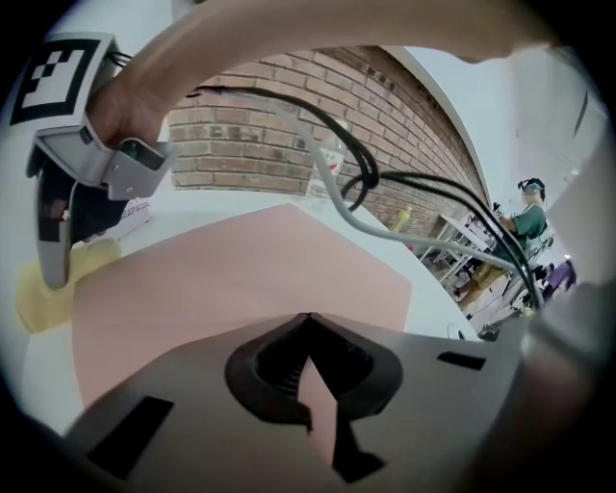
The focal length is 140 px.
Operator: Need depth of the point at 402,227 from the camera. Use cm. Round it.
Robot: Around 115 centimetres.
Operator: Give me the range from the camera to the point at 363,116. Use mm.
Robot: Around 494 millimetres.
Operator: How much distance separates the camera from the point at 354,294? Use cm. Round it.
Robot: Around 14 centimetres.
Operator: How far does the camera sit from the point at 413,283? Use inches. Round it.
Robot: Around 10 inches.
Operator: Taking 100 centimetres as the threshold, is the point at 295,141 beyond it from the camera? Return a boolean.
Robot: False
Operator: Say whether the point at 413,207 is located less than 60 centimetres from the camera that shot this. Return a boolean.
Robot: False
